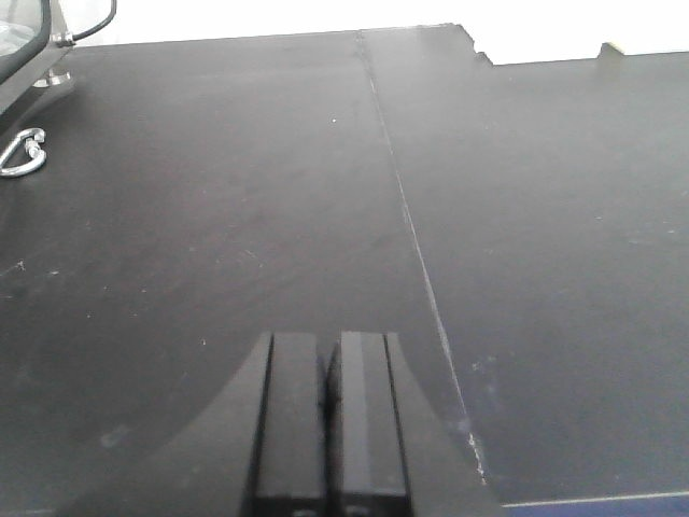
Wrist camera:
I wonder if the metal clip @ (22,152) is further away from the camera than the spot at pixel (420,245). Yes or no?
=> Yes.
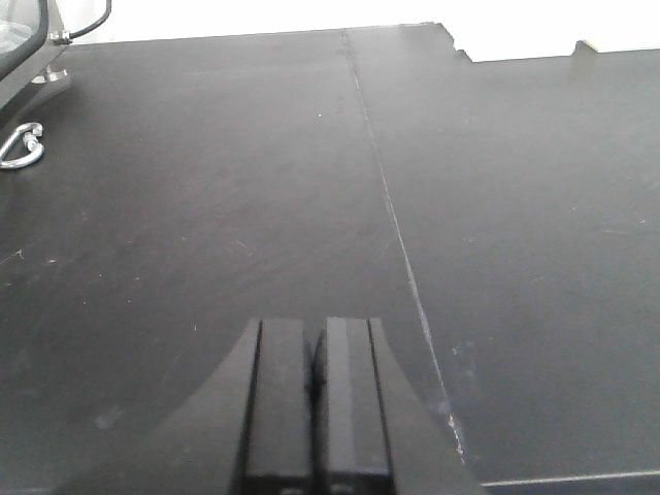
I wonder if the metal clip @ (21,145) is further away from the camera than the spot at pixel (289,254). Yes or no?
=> Yes.
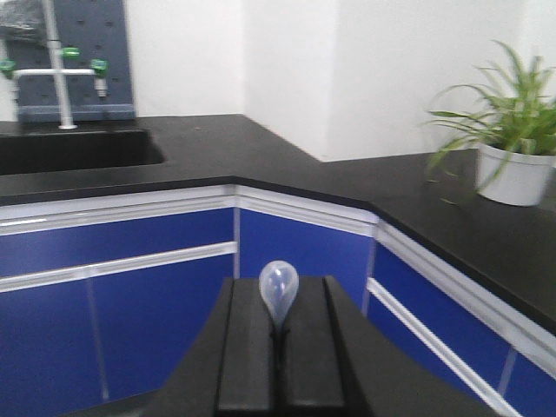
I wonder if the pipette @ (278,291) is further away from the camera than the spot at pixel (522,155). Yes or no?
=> No.
